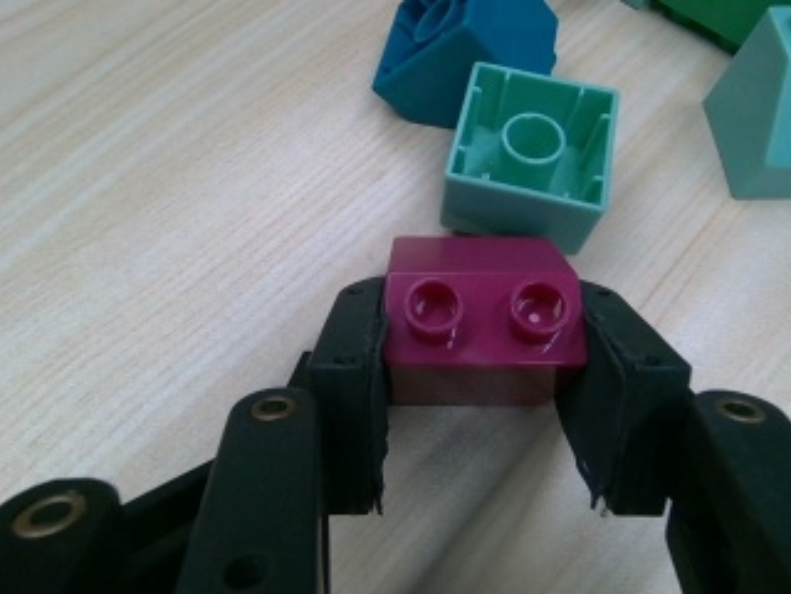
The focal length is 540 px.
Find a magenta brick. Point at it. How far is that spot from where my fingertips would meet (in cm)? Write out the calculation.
Where the fingertips would meet: pixel (473, 332), depth: about 11.4 cm
Magenta brick: pixel (483, 342), depth: about 8.0 cm
Forward = object depth - fingertip depth = 8.0 - 11.4 = -3.4 cm
Right of the fingertips: about -0.1 cm
Down from the fingertips: about -0.1 cm
Straight-line distance = sqrt(forward^2 + right^2 + down^2) = sqrt((-3.4)^2 + (-0.1)^2 + (-0.1)^2) = 3.4 cm
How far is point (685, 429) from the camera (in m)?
0.07
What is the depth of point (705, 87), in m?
0.15
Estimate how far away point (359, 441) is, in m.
0.07
